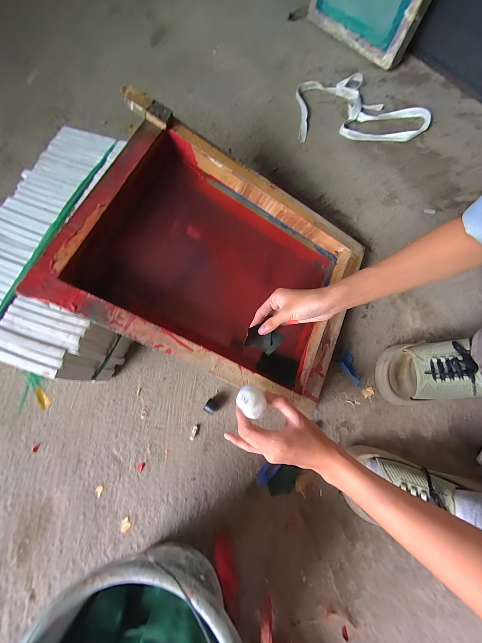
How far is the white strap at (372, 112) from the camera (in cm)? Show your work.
Edge pixels: (300, 111), (430, 111)
True span ≈ 35.3 cm
Span in pixels = 430 − 300 = 130 px
Focal length ≈ 240 px
Distance = focal length × true span ÷ span in pixels = 240 × 35.3 ÷ 130 = 65.2 cm
